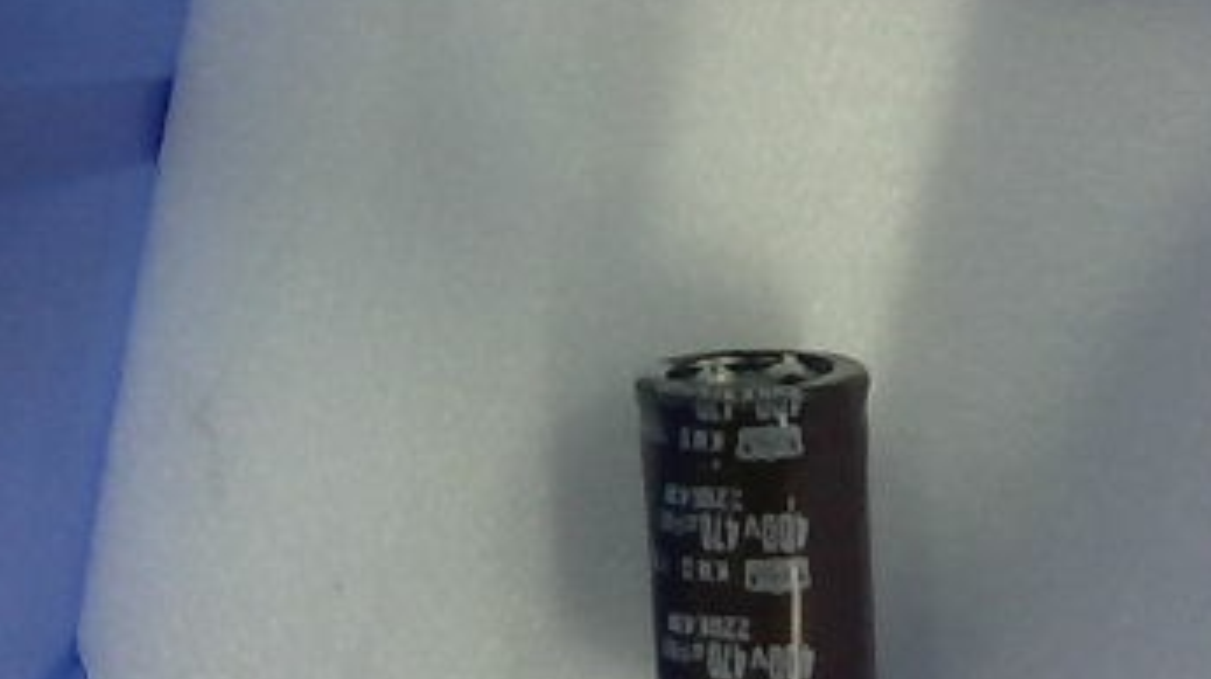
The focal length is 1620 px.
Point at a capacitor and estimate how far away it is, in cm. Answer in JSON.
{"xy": [754, 432], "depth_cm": 20.3}
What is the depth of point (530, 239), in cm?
22.8
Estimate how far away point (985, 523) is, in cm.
23.3
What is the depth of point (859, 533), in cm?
21.3
